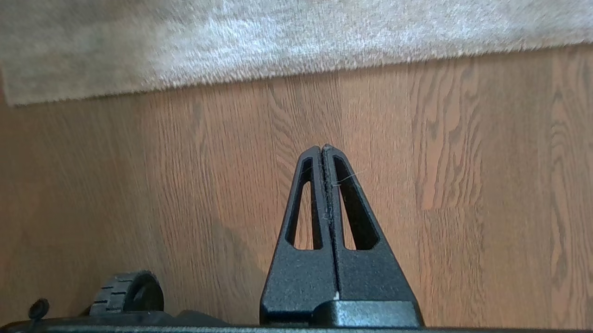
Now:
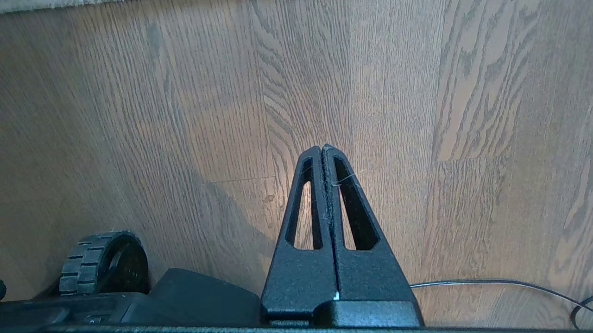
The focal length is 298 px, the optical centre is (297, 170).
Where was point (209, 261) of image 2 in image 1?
[220, 308]
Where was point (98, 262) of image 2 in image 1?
[126, 292]
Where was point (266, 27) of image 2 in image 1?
[279, 105]
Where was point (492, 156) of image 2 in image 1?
[468, 205]
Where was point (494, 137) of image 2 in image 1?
[466, 189]
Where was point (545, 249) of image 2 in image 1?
[540, 300]
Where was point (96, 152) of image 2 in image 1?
[137, 200]
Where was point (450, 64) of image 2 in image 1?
[420, 130]
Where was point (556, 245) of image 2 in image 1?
[550, 296]
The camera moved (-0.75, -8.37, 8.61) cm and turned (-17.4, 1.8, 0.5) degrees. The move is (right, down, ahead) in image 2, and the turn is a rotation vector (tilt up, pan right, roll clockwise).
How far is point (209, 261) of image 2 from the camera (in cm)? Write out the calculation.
Same point in image 1: (220, 308)
Lens distortion: small
Corrected for the turn = (220, 308) rotated by (17.4, -1.8, -0.5) degrees = (218, 210)
Disparity in y = 210 − 261 = -51 px
Pixels from centre = 210 − 170 = 40 px
Depth = (focal length × move down − pixels from centre × move ahead) ÷ disparity = (298 × (-8.37) − 40 × 8.61) ÷ (-51) = (-2494.26 − 344.4) ÷ (-51) = -2838.66 ÷ (-51) = 55.7 cm
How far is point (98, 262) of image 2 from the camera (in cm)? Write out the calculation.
Same point in image 1: (126, 292)
Lens distortion: small
Corrected for the turn = (126, 292) rotated by (17.4, -1.8, -0.5) degrees = (127, 198)
Disparity in y = 198 − 262 = -64 px
Pixels from centre = 198 − 170 = 28 px
Depth = (focal length × move down − pixels from centre × move ahead) ÷ disparity = (298 × (-8.37) − 28 × 8.61) ÷ (-64) = (-2494.26 − 241.08) ÷ (-64) = -2735.34 ÷ (-64) = 42.7 cm
